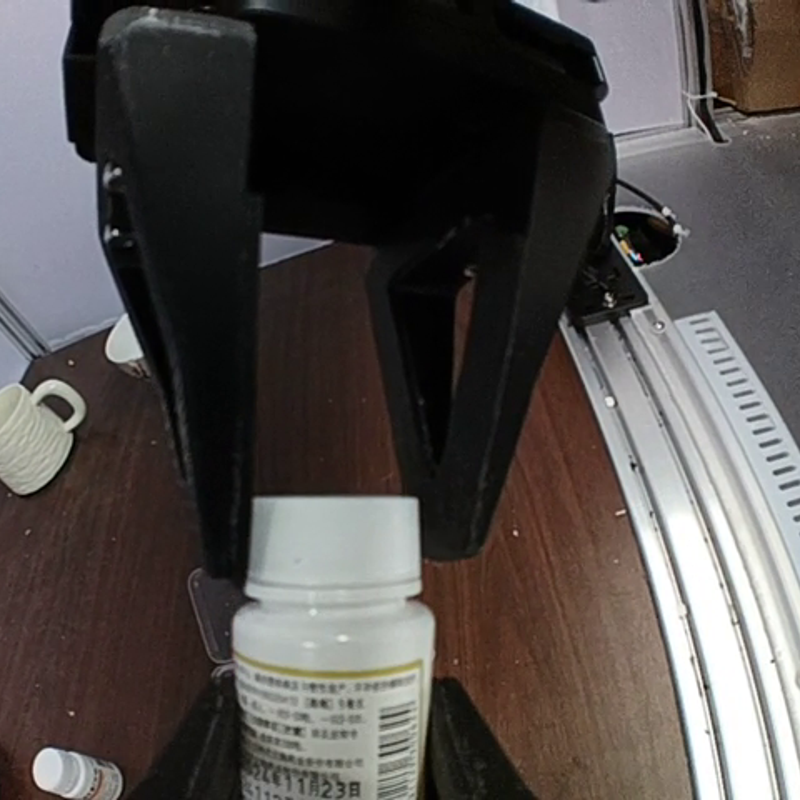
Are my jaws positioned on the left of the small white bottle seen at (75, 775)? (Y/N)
N
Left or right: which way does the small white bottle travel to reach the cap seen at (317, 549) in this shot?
Right
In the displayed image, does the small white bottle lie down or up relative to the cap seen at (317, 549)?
Down
